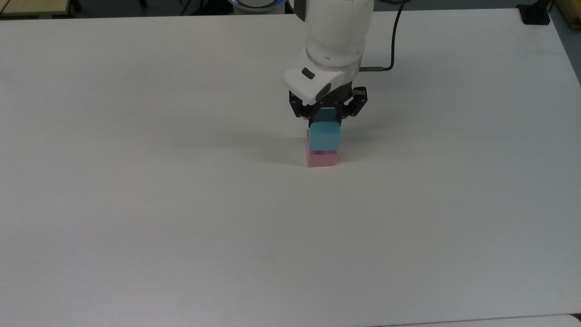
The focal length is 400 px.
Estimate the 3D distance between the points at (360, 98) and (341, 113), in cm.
5.6
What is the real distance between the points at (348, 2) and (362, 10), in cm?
2.5
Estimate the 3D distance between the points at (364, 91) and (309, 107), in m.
0.109
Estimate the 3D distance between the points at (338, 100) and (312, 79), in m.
0.095
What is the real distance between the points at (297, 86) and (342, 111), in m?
0.169
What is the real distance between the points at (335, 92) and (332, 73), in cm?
6.5
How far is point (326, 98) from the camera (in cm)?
66.9
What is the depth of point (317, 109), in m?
0.732
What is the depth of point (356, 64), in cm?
60.2
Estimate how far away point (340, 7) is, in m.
0.490
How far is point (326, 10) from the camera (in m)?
0.500
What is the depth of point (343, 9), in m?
0.491
